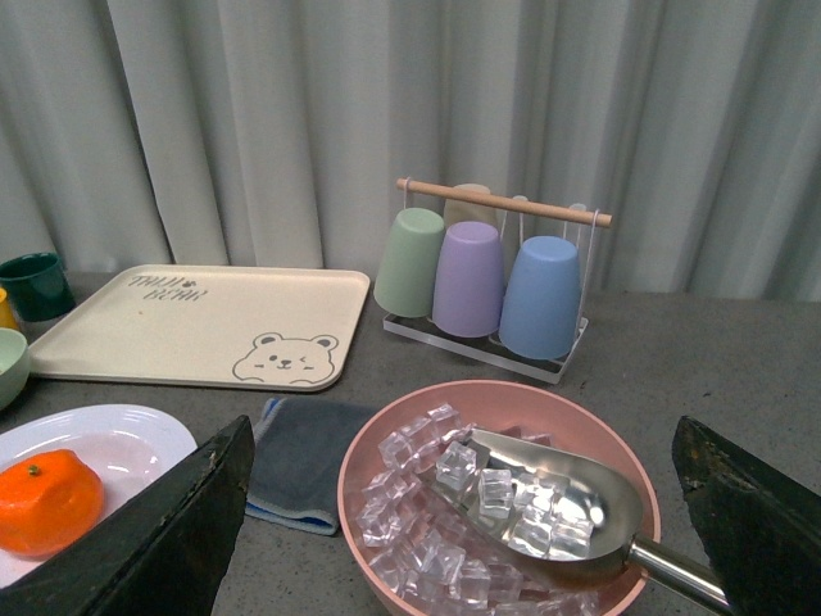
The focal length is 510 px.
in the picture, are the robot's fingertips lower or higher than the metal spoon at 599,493 higher
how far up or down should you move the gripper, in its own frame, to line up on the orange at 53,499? 9.2 in down
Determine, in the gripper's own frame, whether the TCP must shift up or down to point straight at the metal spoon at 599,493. down
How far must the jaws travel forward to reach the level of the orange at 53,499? 6.9 in
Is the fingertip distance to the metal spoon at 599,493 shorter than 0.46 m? yes
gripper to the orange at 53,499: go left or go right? left
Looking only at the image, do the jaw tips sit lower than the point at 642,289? yes
